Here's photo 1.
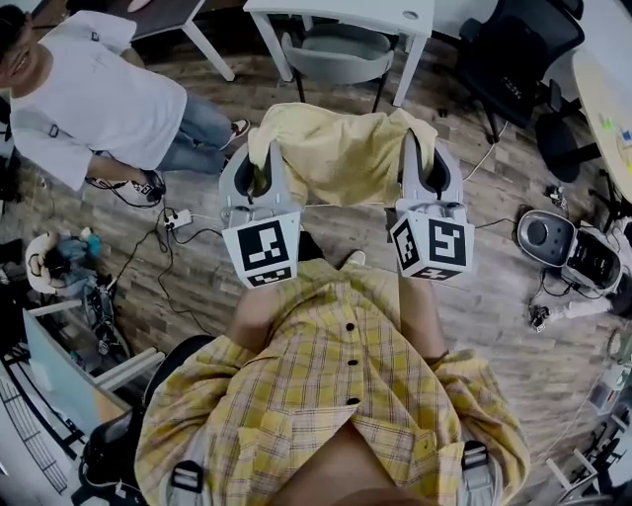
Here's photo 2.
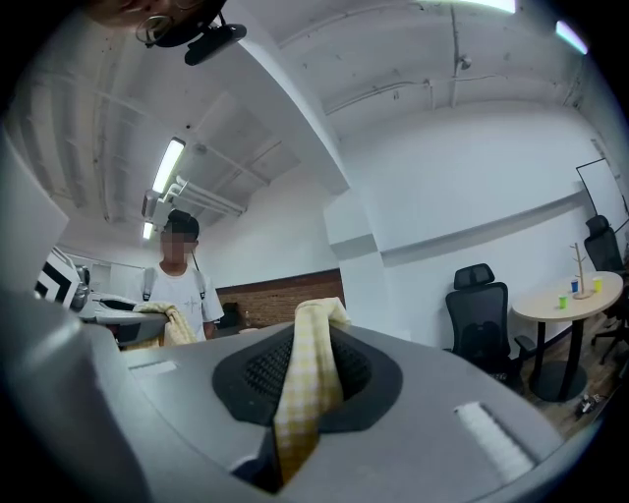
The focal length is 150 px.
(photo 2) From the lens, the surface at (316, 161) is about 1.07 m away.
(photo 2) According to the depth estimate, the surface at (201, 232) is 3.73 m from the camera.
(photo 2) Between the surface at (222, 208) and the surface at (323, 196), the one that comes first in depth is the surface at (323, 196).
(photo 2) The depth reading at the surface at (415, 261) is 1.28 m.
